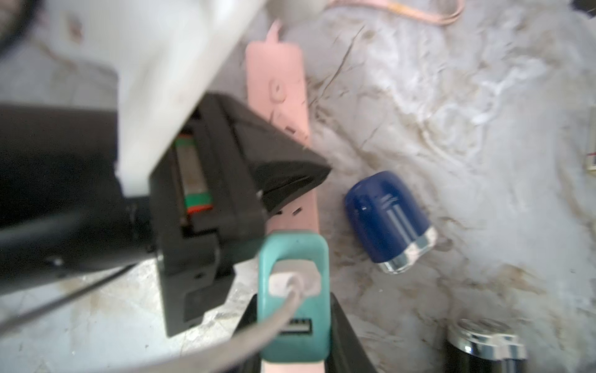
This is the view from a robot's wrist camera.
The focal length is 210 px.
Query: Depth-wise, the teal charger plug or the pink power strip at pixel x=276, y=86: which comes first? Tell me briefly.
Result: The closer one is the teal charger plug.
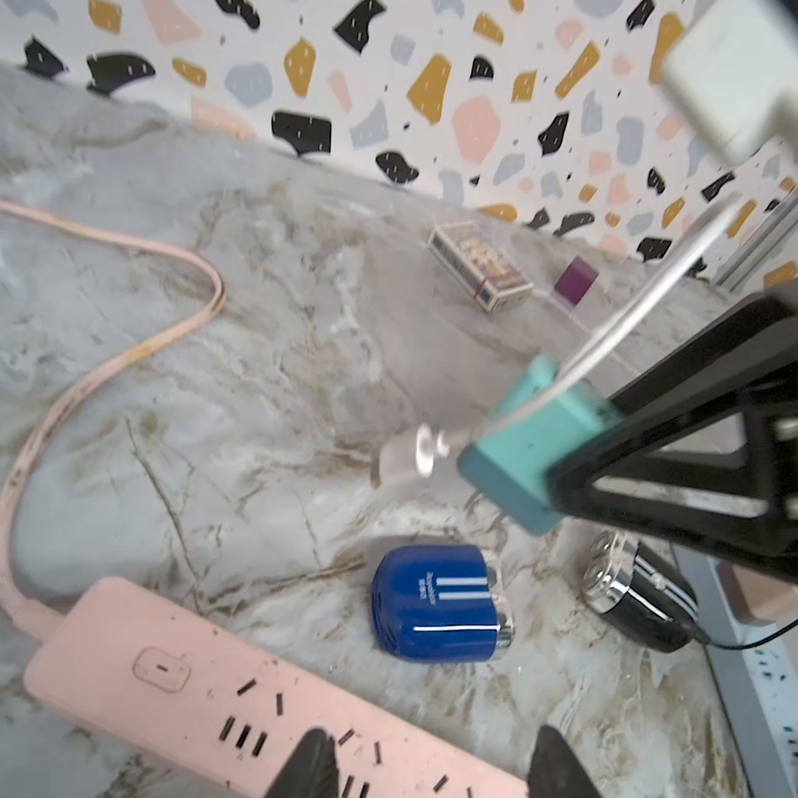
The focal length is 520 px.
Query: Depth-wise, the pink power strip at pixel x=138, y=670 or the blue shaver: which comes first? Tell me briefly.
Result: The closer one is the pink power strip.
